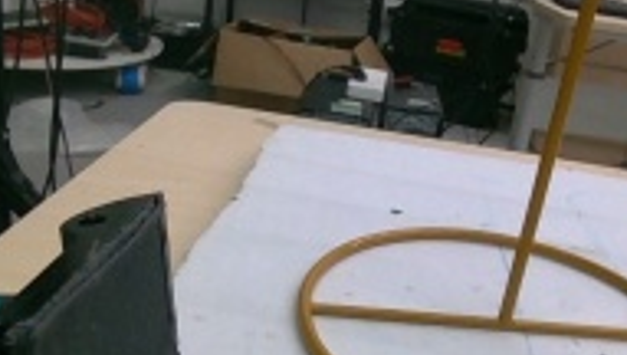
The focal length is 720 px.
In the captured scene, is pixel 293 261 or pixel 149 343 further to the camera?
pixel 293 261

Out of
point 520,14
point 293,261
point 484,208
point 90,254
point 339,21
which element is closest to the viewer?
point 90,254

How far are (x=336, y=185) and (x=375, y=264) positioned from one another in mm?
90

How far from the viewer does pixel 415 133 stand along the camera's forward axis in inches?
70.57

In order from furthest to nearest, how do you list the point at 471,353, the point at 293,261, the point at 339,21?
the point at 339,21
the point at 293,261
the point at 471,353

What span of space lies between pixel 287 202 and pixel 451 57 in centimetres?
251.7

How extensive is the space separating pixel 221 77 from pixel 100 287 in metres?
2.76

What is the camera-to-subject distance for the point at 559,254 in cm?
33.1

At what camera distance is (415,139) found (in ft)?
1.61

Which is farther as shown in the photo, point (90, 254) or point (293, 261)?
point (293, 261)

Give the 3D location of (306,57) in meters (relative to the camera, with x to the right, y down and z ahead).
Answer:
(-0.017, -0.445, 2.693)

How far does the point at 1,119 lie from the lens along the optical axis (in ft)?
3.95

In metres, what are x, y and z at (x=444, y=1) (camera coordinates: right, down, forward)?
(0.510, -0.673, 2.732)

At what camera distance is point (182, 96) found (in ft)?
9.56

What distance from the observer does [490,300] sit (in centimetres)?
29.3

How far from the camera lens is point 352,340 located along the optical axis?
0.841 feet

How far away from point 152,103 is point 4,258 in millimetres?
2554

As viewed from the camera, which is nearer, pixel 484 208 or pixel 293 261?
pixel 293 261

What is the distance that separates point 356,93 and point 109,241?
167.5 centimetres

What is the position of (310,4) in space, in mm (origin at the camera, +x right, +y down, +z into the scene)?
(-6, -793, 3335)

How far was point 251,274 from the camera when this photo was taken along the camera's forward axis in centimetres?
29.2

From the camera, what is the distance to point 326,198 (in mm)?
377

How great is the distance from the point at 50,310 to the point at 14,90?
109.67 inches
